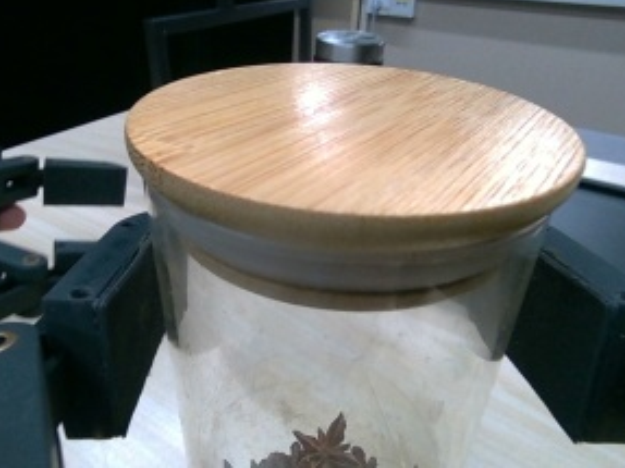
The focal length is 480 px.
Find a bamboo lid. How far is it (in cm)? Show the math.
Pixel: (336, 157)
Edge pixels: (131, 156), (584, 156)
Size in pixels = 584 − 131 = 453 px
Actual size ≈ 6.0 cm
Distance = focal length × actual size ÷ size in pixels = 480 × 6.0 ÷ 453 = 6.4 cm
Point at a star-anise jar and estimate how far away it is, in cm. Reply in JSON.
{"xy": [358, 186], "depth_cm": 5.4}
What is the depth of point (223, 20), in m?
0.361
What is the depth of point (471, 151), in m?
0.063
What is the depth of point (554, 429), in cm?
20.6
